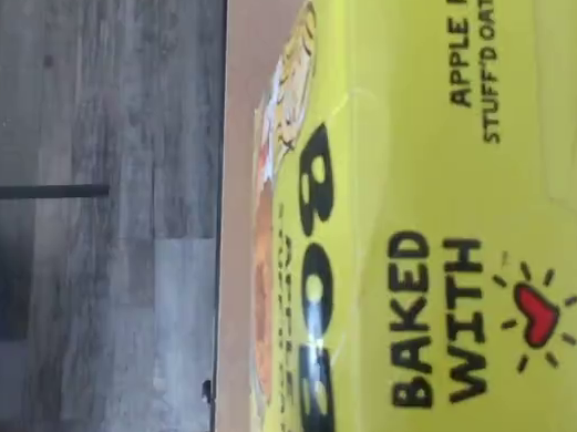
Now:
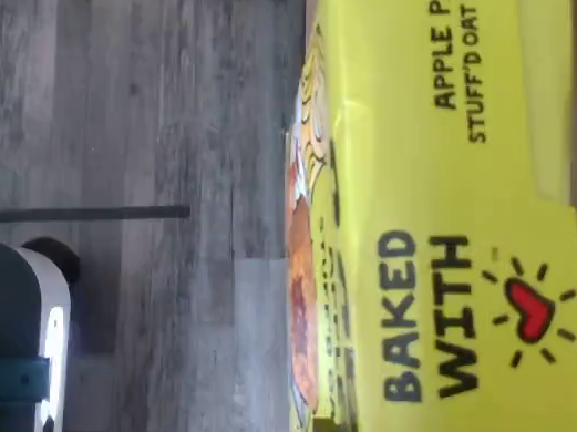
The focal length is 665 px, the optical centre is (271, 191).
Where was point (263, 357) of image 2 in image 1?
[184, 339]
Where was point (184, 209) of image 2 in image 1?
[102, 188]
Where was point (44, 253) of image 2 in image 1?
out of view
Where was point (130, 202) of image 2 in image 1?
[44, 180]
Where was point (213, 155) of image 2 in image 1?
[133, 132]
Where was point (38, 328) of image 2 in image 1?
out of view
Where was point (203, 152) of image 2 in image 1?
[123, 128]
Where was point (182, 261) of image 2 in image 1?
[100, 242]
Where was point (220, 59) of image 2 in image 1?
[142, 31]
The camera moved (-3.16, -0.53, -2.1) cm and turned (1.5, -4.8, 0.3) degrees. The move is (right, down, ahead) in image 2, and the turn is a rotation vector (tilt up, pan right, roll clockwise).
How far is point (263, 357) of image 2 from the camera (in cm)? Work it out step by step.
Match in image 1: (184, 339)
Lens distortion: small
With the camera's turn undone = (184, 339) rotated by (-1.5, 4.8, -0.3) degrees = (241, 357)
Shift in x = 241 - 263 = -22 px
Pixels from centre = 241 - 271 = -30 px
Depth = (focal length · move right - pixels from centre · move ahead) / shift = (665 · (-3.16) - (-30) · (-2.1)) / (-22) = (-2101.4 - 63) / (-22) = -2164.4 / (-22) = 98.4 cm
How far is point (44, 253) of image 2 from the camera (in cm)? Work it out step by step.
Match in image 1: out of view, so can't triangulate
Depth by eye ≈ 83.9 cm
